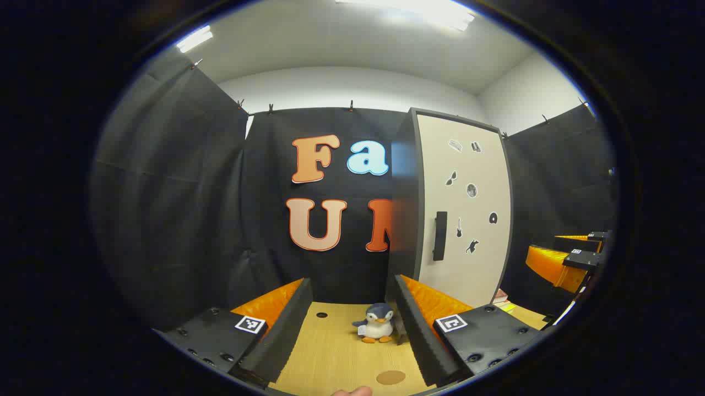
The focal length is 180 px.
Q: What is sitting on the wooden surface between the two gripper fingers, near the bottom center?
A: A penguin plush
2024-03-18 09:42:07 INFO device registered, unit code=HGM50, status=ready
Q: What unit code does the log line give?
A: The unit code in the log line is HGM50.
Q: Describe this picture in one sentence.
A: A fisheye view past black and orange gripper fingers shows a wooden surface with a penguin plush, a tall cabinet with a pale door, and black curtains with large letters on them.
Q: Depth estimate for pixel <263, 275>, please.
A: About 86 centimeters
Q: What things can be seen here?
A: Gripper fingers, penguin plush, cabinet, large letters, black curtains, ceiling lights
